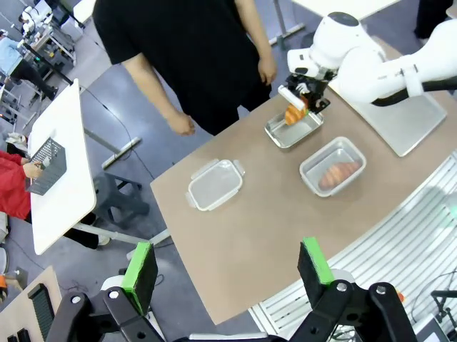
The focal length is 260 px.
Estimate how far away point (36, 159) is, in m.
1.316
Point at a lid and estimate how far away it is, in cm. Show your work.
Location: (218, 182)
Edge pixels: (189, 203), (240, 165)
Apparent size = sqrt((240 - 189)^2 + (203 - 165)^2) = 64 px
Actual size ≈ 22.6 cm
Depth = focal length * actual size / apparent size = 260 * 22.6 / 64 = 91.8 cm
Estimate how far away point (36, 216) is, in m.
1.231
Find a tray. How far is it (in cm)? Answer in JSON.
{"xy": [340, 149], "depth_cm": 79.6}
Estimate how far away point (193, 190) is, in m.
0.930
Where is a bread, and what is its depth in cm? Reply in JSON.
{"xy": [338, 172], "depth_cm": 73.8}
